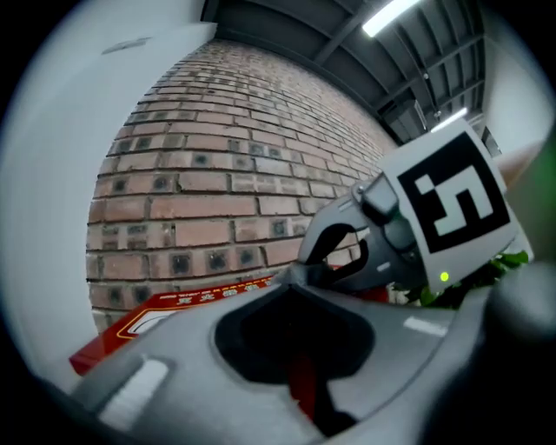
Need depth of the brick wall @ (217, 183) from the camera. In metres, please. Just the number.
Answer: 0.28
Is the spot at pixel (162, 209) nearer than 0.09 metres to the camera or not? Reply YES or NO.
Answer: NO
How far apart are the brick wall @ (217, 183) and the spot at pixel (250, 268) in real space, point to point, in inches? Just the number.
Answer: 8
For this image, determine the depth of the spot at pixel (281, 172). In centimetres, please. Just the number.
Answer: 37
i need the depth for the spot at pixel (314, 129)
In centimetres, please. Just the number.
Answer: 54
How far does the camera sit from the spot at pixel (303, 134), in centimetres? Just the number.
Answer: 48
